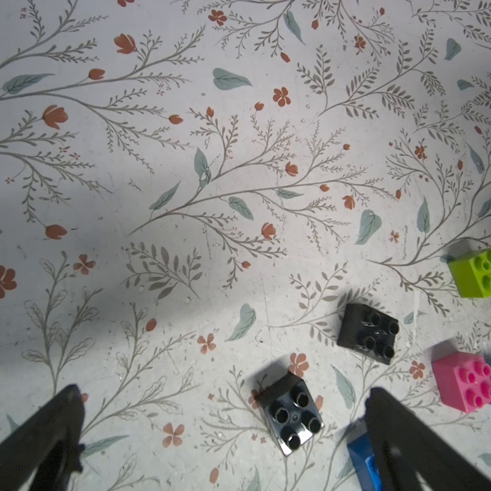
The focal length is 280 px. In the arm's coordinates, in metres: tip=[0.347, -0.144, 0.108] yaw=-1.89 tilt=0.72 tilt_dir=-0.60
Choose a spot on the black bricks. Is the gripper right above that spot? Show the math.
Black bricks: at (291, 414)
Going straight down, the gripper lands at: (199, 358)
Error right in the picture ≈ 0.056 m
Error up in the picture ≈ -0.031 m
Picture right, in the arm's axes = (cos(yaw), sin(yaw)) = (cos(-1.89), sin(-1.89)) = (-0.314, -0.949)
Picture up, in the arm's axes = (-sin(yaw), cos(yaw)) = (0.949, -0.314)
Move = error right × picture right + error up × picture up = 0.056 × (-0.314, -0.949) + (-0.031) × (0.949, -0.314) = (-0.047, -0.043) m
New position = tip + move = (0.347, -0.144) + (-0.047, -0.043) = (0.300, -0.187) m
Length of the move = √((-0.047)² + (-0.043)²) = 0.064 m
Lined up (within 0.02 m)? 0.064 ≥ 0.02, so no
